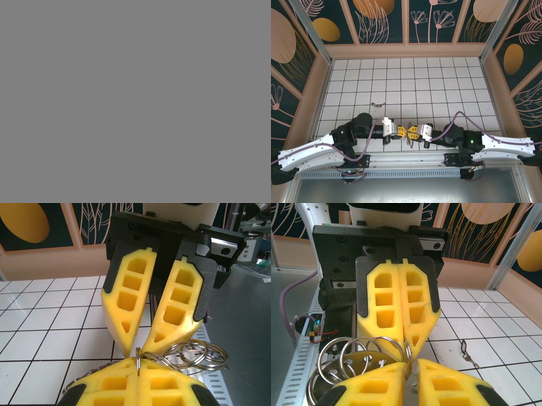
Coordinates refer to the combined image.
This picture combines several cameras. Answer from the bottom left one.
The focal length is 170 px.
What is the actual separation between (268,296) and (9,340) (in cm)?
78.3

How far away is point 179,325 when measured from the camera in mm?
93

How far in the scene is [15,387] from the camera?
1.190ft

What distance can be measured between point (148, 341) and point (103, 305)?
3.3cm

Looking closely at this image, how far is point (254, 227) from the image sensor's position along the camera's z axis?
0.949 meters

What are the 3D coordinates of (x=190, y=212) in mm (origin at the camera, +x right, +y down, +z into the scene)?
(38, -63, 113)

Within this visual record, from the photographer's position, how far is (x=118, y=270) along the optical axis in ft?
0.338

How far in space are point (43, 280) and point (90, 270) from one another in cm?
20.6

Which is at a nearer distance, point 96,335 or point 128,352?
point 128,352

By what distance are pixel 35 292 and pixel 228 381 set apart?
0.683m

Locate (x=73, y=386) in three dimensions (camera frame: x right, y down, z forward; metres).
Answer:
(-0.023, 0.031, 0.063)

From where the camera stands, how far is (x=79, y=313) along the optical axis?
0.529 m

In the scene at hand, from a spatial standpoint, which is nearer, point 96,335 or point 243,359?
point 243,359

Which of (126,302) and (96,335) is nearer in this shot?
(126,302)

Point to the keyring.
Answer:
(195,351)

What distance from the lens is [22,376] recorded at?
1.252 feet

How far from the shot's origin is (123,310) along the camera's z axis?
9.5cm

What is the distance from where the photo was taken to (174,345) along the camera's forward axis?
9.5 cm
